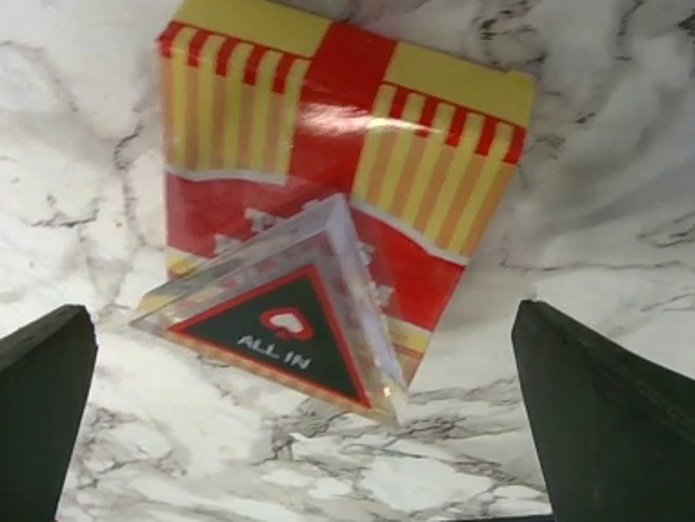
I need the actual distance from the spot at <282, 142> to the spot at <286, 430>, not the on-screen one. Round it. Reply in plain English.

Roughly 17 centimetres.

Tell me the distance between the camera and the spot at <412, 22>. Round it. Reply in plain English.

Maybe 13 centimetres.

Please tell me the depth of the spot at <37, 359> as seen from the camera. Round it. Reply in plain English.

It's about 12 centimetres away.

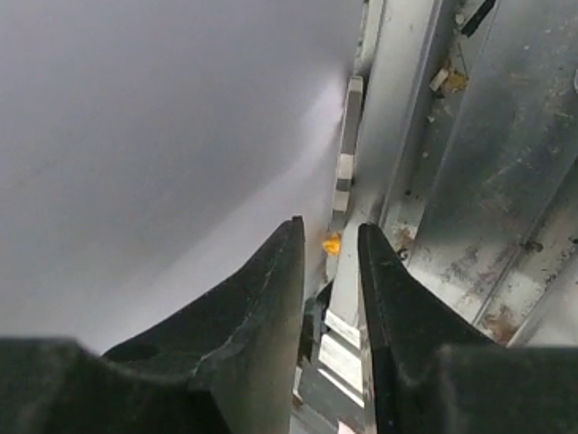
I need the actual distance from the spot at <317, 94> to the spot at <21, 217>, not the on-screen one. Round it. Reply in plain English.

Roughly 7 centimetres.

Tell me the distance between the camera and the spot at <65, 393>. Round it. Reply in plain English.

Maybe 4 centimetres.

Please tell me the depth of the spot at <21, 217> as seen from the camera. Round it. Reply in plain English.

It's about 9 centimetres away.

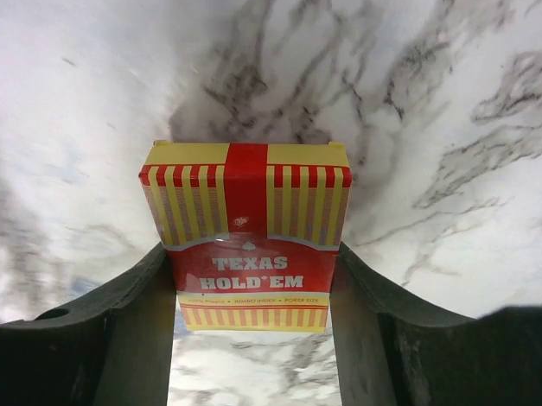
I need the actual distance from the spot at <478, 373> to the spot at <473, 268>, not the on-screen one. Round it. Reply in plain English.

Roughly 14 centimetres.

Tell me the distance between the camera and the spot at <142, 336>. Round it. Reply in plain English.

Maybe 10 centimetres.

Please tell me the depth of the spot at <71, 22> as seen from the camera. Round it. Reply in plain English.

It's about 10 centimetres away.

